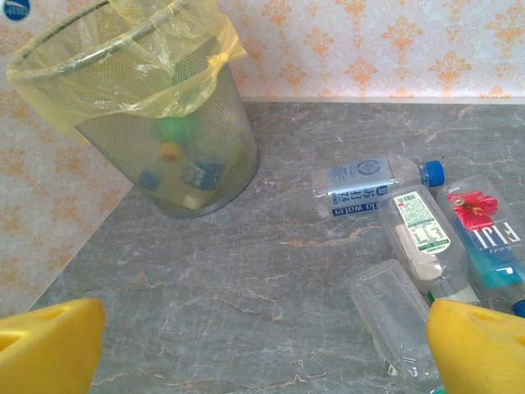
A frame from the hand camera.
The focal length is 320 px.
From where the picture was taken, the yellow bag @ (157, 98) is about 34.7 cm away.
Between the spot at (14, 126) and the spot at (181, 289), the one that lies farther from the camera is the spot at (14, 126).
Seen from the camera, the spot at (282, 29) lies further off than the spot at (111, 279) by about 10.0 cm.
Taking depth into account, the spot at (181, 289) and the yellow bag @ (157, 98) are 25.3 cm apart.
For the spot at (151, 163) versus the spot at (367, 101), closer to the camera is the spot at (151, 163).
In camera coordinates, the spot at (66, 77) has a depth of 31.5 cm.
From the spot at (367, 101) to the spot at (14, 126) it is 60.5 cm.
